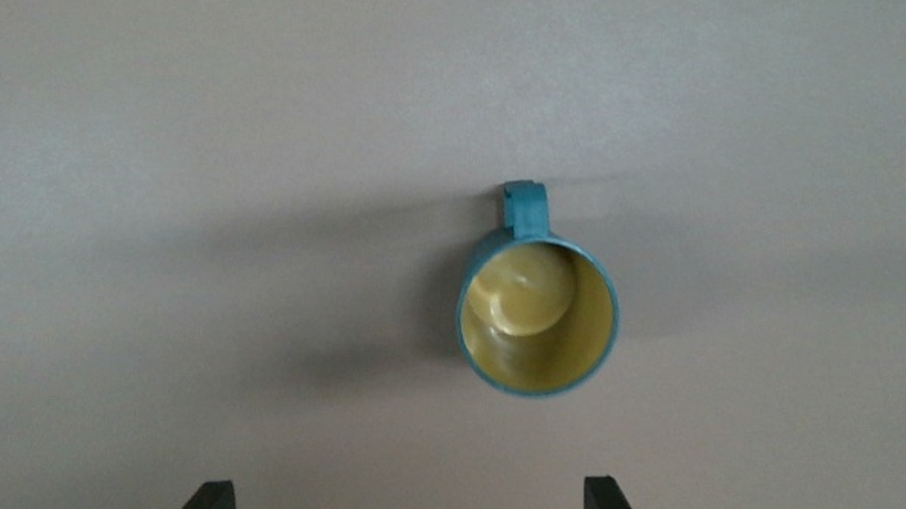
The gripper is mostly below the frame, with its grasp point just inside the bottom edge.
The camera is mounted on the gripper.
finger-to-cup at (537, 303) gap = 23 cm
